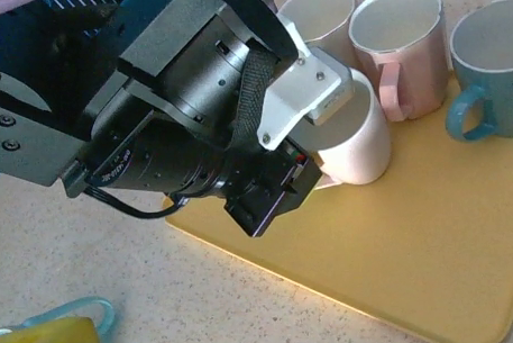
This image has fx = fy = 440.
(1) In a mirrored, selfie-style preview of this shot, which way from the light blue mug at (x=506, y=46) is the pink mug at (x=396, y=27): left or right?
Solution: right
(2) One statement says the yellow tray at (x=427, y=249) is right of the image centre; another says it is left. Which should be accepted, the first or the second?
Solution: the first
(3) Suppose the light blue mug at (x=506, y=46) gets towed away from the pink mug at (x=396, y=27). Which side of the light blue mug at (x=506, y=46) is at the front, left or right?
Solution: right
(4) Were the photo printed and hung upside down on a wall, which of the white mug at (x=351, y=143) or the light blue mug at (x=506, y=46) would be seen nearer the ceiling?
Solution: the white mug
